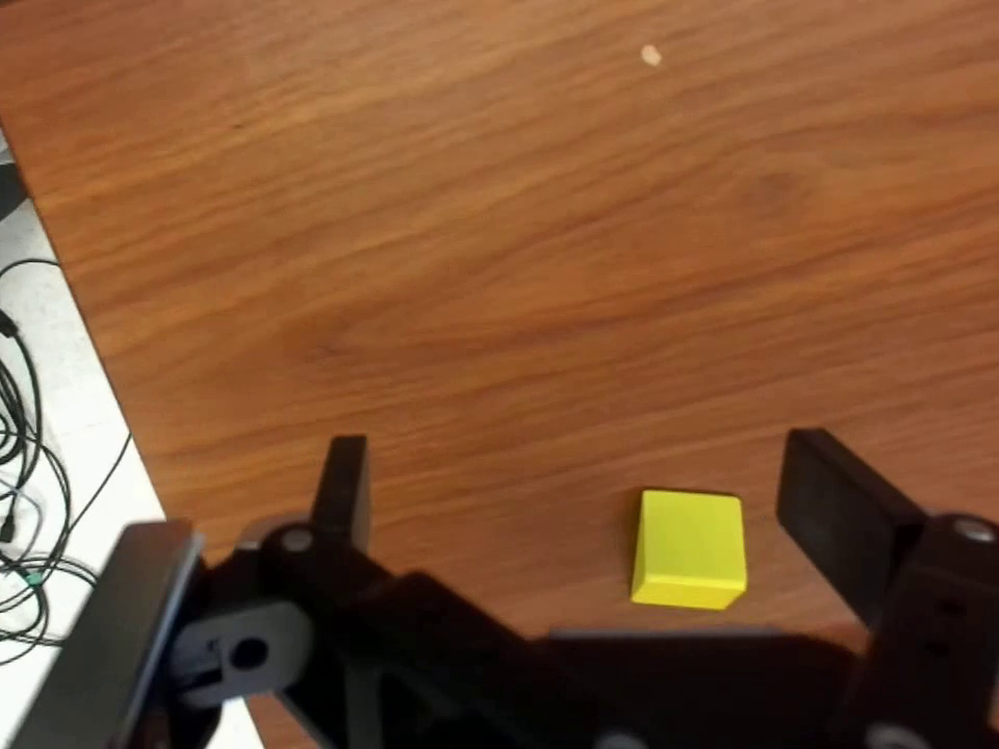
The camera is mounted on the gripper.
Side to side, the width of the yellow block is about 3.4 cm.
